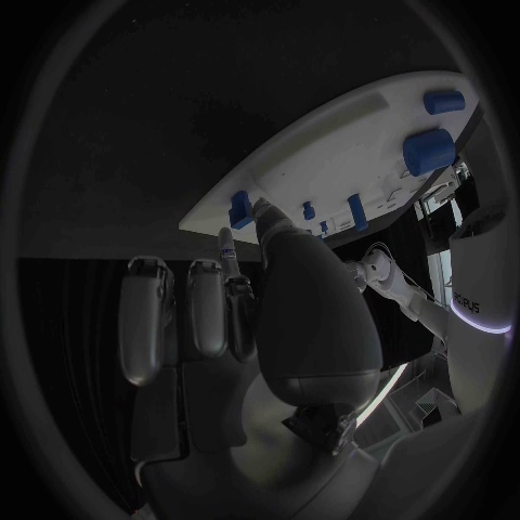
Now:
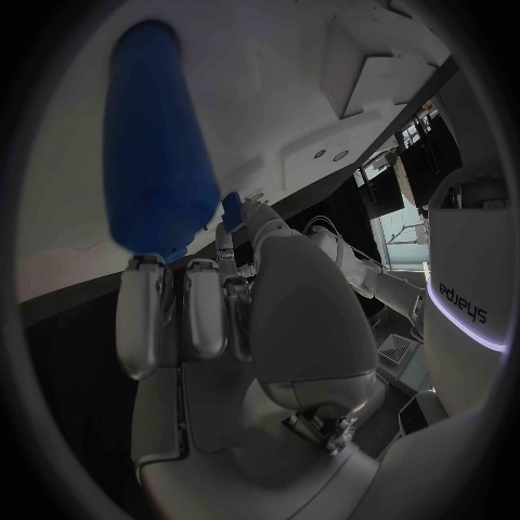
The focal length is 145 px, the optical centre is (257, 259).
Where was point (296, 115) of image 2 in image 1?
[371, 194]
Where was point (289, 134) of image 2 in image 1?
[368, 199]
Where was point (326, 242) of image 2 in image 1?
[380, 262]
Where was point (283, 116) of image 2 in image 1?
[367, 195]
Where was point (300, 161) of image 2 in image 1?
[370, 208]
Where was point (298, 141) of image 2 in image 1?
[371, 200]
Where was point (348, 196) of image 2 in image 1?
[407, 229]
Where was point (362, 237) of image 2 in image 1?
[417, 270]
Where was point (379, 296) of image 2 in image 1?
[422, 319]
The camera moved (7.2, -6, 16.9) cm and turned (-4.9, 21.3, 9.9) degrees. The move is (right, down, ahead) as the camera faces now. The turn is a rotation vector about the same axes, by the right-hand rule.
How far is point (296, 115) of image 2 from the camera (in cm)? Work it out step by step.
In image 1: (371, 194)
Lens distortion: too large to triangulate
Estimated depth ≈ 7.6 cm
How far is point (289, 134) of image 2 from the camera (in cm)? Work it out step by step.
In image 1: (368, 199)
Lens distortion: too large to triangulate
Estimated depth ≈ 9.4 cm
